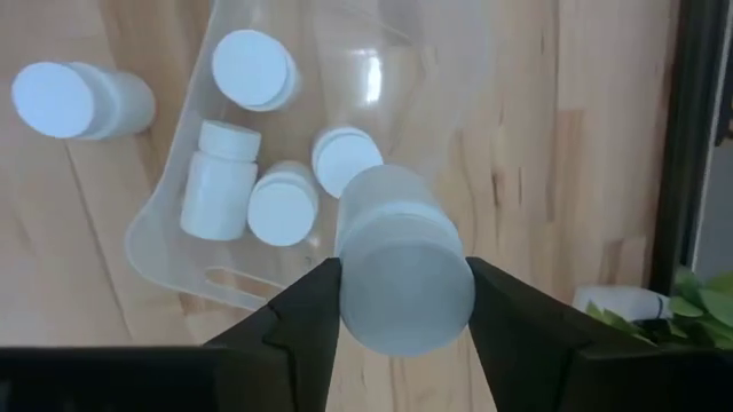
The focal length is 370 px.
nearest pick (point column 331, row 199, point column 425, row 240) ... point column 425, row 240
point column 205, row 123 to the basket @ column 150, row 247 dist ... 114 mm
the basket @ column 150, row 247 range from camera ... 270 mm
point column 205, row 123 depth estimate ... 218 mm
